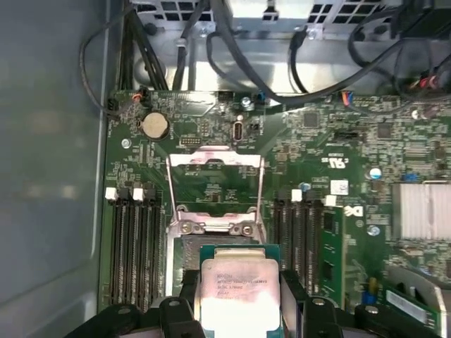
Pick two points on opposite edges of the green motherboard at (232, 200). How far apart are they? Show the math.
Real span ≈ 21.7 cm
Edge pixels: (108, 200), (394, 201)
Apparent span = √((394 − 108)² + (201 − 200)²) = 286 px
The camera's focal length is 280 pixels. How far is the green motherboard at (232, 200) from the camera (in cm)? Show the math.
Depth = focal length × real span ÷ apparent span = 280 × 21.7 ÷ 286 = 21.2 cm
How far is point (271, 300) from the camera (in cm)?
15.2
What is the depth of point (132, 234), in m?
0.21
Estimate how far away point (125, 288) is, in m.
0.21
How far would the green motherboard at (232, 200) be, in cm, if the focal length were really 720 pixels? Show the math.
Depth = focal length × real span ÷ apparent span = 720 × 21.7 ÷ 286 = 54.6 cm
